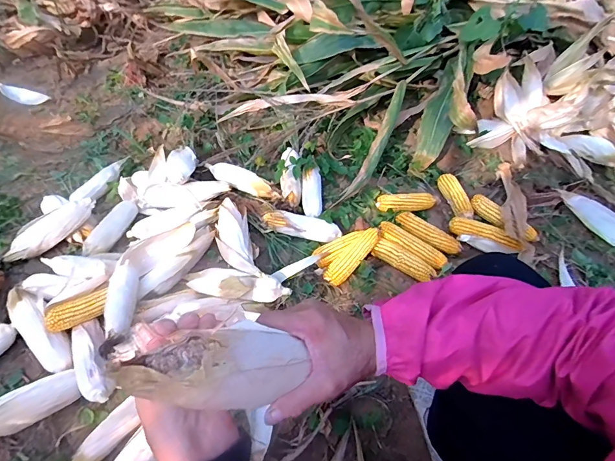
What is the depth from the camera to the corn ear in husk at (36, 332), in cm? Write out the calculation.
Edges: (10, 289), (68, 369)
Physical span across the line of sight ≈ 21.1 cm
Span in pixels = √((68 - 10)² + (369 - 289)²) = 99 px
Focal length ≈ 370 px
Distance = focal length × physical span / span in pixels = 370 × 21.1 / 99 = 78.9 cm
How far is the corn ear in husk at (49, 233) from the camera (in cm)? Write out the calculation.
Edges: (5, 261), (91, 199)
Physical span across the line of sight ≈ 26.8 cm
Span in pixels = √((91 - 5)² + (261 - 199)²) = 106 px
Distance = focal length × physical span / span in pixels = 370 × 26.8 / 106 = 93.5 cm
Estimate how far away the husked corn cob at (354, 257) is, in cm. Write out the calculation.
Edges: (377, 229), (328, 282)
Physical span across the line of sight ≈ 17.3 cm
Span in pixels = √((377 - 328)² + (282 - 229)²) = 72 px
Distance = focal length × physical span / span in pixels = 370 × 17.3 / 72 = 88.9 cm
